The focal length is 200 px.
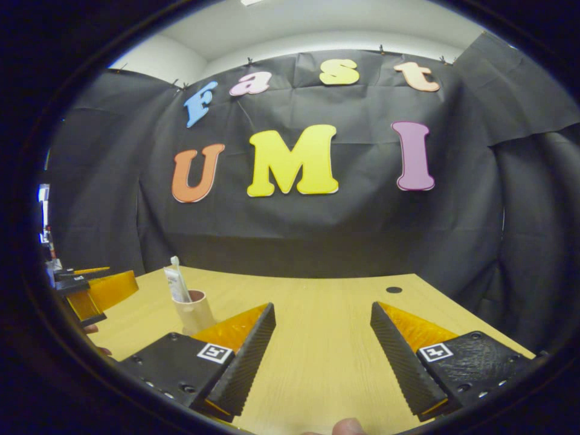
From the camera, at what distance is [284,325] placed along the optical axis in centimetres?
38.1

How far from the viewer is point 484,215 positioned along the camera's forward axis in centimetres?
46.0

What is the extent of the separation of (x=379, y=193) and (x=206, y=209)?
715 mm

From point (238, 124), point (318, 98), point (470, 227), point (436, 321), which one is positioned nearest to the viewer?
point (436, 321)

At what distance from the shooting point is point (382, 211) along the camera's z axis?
615 millimetres

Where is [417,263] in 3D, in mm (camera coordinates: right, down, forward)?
(464, 193, 590)

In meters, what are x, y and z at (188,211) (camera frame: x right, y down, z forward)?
(-0.500, -0.038, 0.853)

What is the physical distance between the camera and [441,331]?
0.067 metres

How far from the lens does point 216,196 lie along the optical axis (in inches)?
32.33

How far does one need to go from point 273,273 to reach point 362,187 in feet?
1.626

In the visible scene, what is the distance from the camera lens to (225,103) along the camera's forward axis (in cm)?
89.4

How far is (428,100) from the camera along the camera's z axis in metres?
0.535

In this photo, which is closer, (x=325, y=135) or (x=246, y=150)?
(x=325, y=135)

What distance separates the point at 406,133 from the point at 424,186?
9.43 inches

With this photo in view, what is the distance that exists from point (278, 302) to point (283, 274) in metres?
0.213

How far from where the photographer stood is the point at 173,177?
36.54 inches

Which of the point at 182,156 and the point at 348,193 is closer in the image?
the point at 348,193
